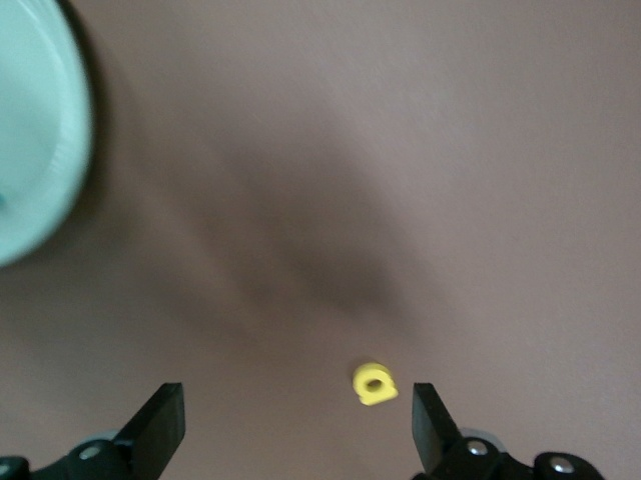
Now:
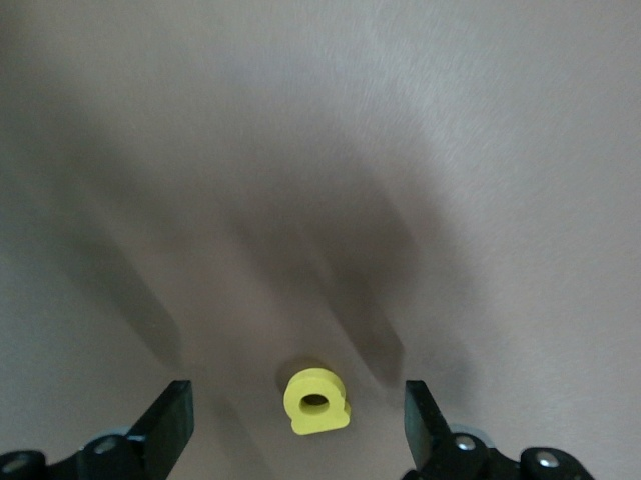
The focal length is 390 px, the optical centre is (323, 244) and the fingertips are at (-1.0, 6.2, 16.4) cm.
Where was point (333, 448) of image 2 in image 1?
[388, 411]
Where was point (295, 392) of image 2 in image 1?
[360, 379]
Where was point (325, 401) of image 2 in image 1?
[381, 383]
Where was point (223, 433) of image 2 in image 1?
[315, 409]
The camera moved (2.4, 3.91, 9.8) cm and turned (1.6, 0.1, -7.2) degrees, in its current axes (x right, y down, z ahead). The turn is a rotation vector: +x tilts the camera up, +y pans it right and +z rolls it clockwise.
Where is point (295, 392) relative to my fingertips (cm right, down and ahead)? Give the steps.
Same point in image 1: (360, 379)
Lens distortion: small
With the camera's turn undone = (360, 379) rotated by (-1.6, -0.1, 7.2) degrees = (342, 395)
Shift in x = 342 − 295 = 47 px
Pixels from centre = 342 − 323 = 19 px
Depth = (focal length × move right − pixels from centre × move ahead) / shift = (390 × 2.4 − 19 × 9.8) / 47 = (936 − 186.2) / 47 = 749.8 / 47 = 16.0 cm
Right of the camera = (x − centre x) × depth / focal length = (295 − 323) × 16.0 / 390 = -1.1 cm
Down from the camera = (y − centre y) × depth / focal length = (392 − 244) × 16.0 / 390 = 6.1 cm
Offset = (right, down, depth) − fingertips = (-1.1, 6.1, 16.0) − (-1.0, 6.2, 16.4) = (-0.1, -0.1, -0.4) cm
Would the fingertips close on that exact spot? yes
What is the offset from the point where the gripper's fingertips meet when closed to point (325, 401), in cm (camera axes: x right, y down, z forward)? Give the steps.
Same point in image 1: (381, 383)
Lens distortion: small
With the camera's turn undone = (381, 383) rotated by (-1.6, -0.1, 7.2) degrees = (362, 402)
Shift in x = 362 − 325 = 37 px
Pixels from centre = 362 − 323 = 39 px
Depth = (focal length × move right − pixels from centre × move ahead) / shift = (390 × 2.4 − 39 × 9.8) / 37 = (936 − 382.2) / 37 = 553.8 / 37 = 15.0 cm
Right of the camera = (x − centre x) × depth / focal length = (325 − 323) × 15.0 / 390 = 0.1 cm
Down from the camera = (y − centre y) × depth / focal length = (401 − 244) × 15.0 / 390 = 6.0 cm
Offset = (right, down, depth) − fingertips = (0.1, 6.0, 15.0) − (-1.0, 6.2, 16.4) = (1.1, -0.2, -1.4) cm
Would the fingertips close on that exact spot? yes
